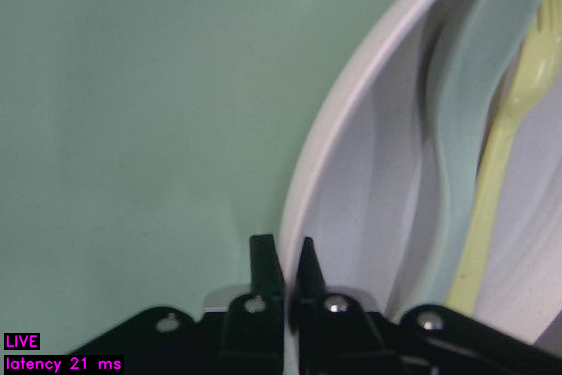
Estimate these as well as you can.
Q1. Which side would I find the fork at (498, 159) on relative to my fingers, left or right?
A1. Right.

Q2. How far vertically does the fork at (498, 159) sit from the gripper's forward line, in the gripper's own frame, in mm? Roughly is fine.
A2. Up 20 millimeters.

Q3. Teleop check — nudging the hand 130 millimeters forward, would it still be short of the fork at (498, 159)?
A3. No.

